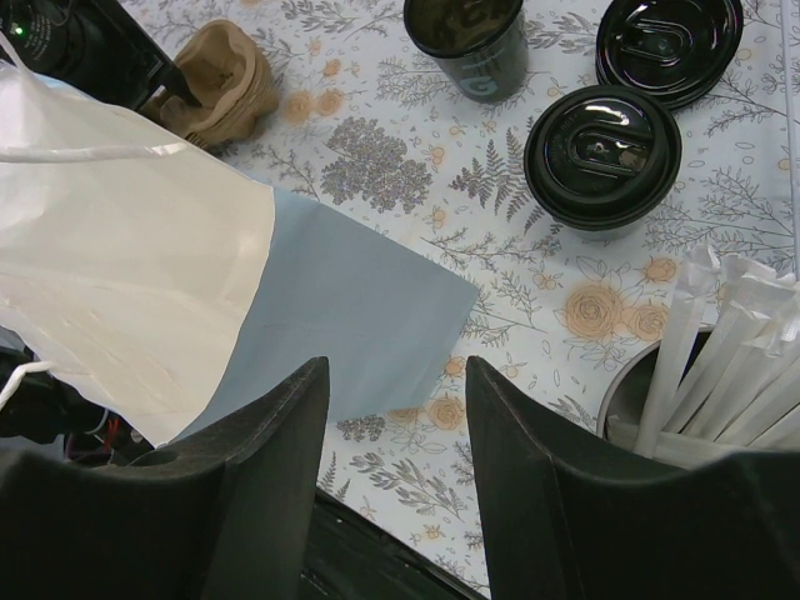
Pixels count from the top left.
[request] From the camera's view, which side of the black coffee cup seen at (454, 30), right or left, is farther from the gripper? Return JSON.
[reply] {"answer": "right"}
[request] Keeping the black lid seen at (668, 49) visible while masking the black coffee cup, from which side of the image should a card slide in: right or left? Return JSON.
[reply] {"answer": "left"}
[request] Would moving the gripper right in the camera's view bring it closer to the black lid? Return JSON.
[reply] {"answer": "yes"}
